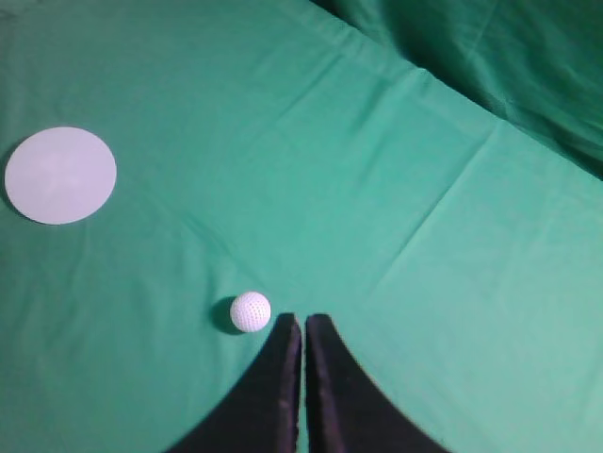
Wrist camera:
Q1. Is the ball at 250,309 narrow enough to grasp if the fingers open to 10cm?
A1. yes

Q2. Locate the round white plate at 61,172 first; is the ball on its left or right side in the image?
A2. right

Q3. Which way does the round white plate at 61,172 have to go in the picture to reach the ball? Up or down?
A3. down

